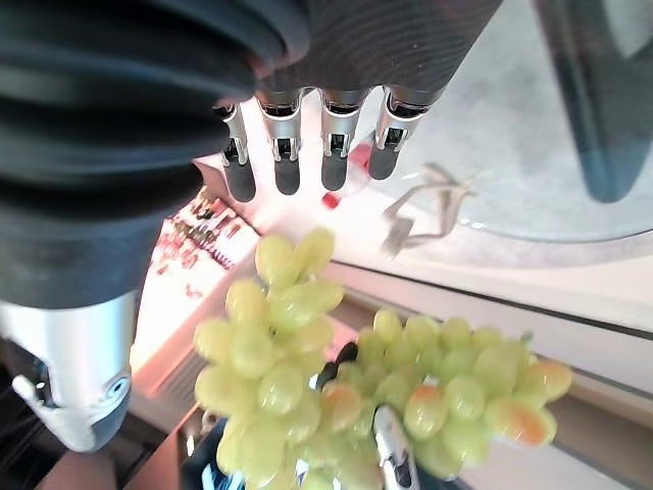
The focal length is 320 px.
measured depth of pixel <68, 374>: 0.06 metres.
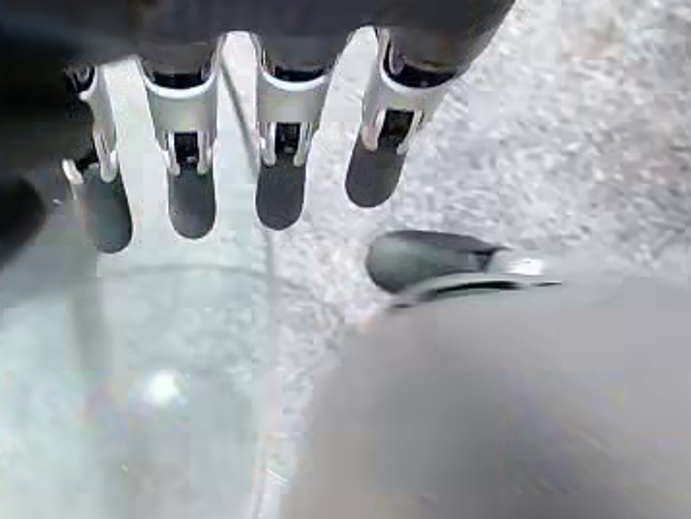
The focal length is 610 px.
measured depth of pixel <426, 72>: 0.13 metres.
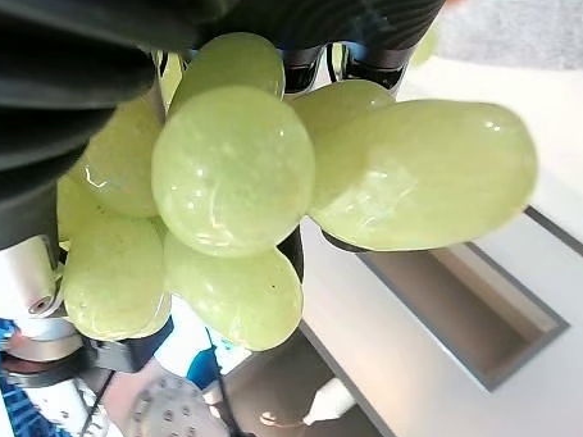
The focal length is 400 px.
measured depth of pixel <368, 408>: 1.12 metres.
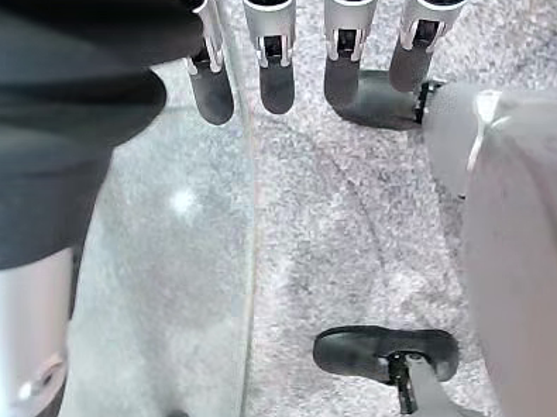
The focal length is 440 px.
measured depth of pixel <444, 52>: 0.57 metres.
